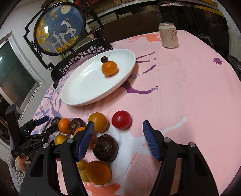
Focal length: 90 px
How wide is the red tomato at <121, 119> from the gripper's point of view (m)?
0.032
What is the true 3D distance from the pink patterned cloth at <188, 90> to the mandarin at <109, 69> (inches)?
7.6
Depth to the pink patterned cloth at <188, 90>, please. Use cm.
13.9
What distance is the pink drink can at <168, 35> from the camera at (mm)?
216
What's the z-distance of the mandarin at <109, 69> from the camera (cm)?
23.4
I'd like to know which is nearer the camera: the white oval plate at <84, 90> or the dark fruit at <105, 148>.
dark fruit
